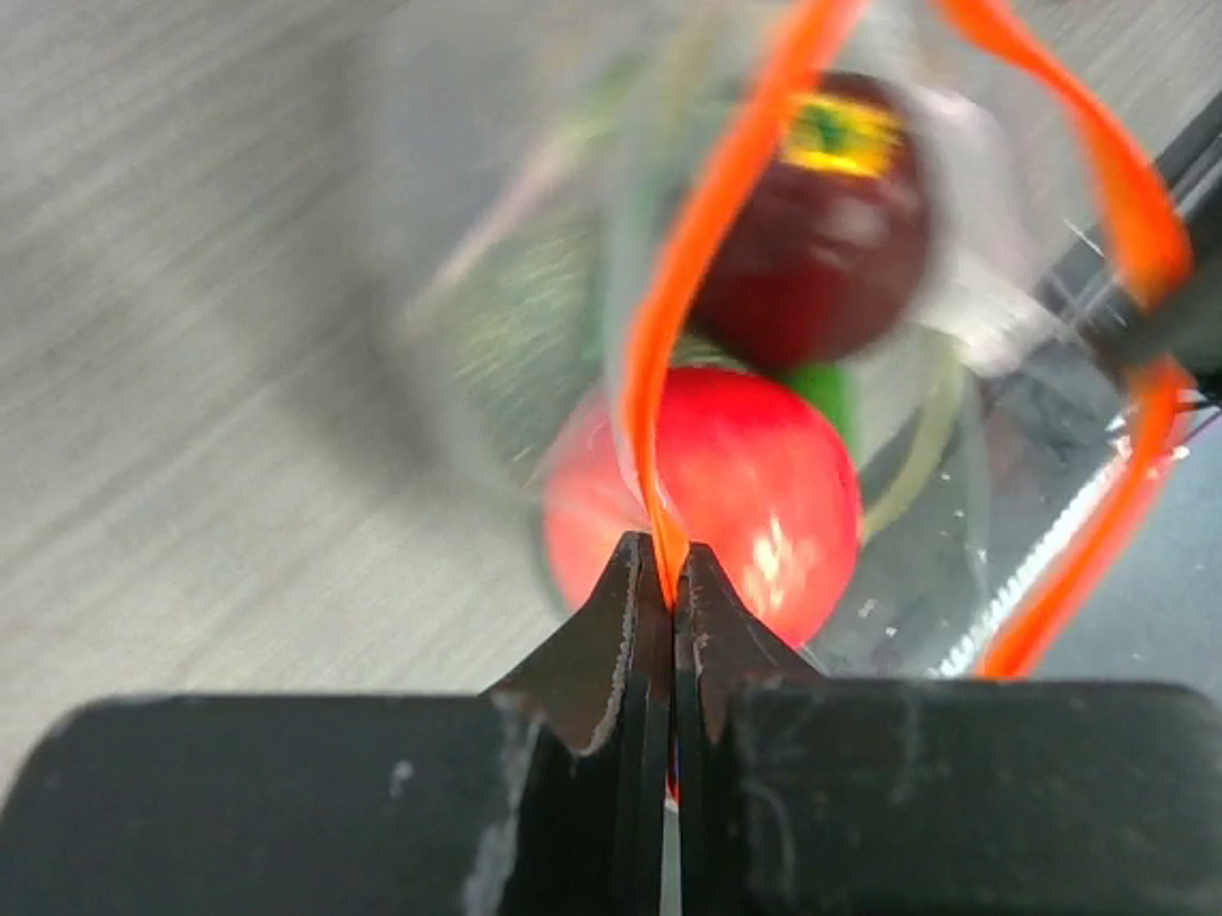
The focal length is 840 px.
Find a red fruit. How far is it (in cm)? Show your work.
Location: (816, 272)
Endpoints: (760, 369), (904, 118)
Size in the image = sqrt((904 - 760)^2 + (369 - 118)^2) = 289 px
Real size ≈ 6.9 cm
Distance = focal length * real size / size in the image = 840 * 6.9 / 289 = 20.1 cm
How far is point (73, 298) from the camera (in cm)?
28.3
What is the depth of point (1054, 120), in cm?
52.8
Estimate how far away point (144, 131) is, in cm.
28.7
